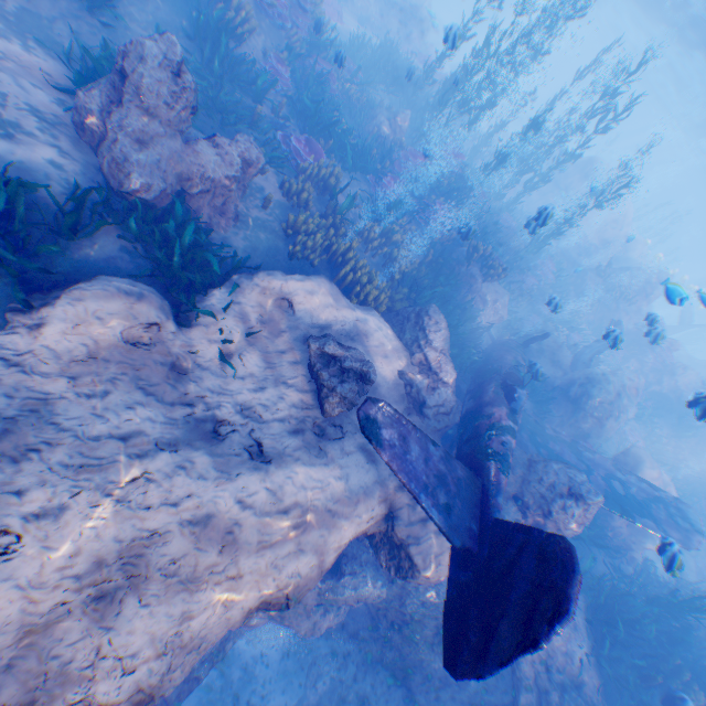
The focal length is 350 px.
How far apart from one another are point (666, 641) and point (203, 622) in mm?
12147

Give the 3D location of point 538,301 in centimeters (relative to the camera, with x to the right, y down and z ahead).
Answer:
(987, -272, 1875)

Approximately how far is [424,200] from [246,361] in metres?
10.0

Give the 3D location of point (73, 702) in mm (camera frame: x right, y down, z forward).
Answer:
(-2729, 3408, 3445)

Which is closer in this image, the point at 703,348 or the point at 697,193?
the point at 703,348

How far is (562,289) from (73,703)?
2284 centimetres

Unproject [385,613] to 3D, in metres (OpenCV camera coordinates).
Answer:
(0.83, 6.67, 9.02)

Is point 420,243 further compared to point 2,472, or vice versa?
point 420,243

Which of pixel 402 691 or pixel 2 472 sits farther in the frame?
pixel 402 691

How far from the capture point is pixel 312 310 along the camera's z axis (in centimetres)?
712

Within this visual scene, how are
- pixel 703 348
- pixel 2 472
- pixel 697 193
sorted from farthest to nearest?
pixel 697 193 → pixel 703 348 → pixel 2 472

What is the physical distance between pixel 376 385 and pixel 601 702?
9121mm

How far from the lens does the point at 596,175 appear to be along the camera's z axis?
84.7 feet

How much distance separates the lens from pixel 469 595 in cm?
439

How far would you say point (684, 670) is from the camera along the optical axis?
892 centimetres

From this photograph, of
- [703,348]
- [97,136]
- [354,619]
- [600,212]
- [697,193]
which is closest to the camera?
[97,136]

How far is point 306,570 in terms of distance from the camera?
502 cm

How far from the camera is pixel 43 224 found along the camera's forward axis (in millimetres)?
4855

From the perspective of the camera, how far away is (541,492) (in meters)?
7.77

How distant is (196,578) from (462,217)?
14.2m

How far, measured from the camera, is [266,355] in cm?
650

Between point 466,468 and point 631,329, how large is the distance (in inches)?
787

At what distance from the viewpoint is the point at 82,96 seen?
6059 mm
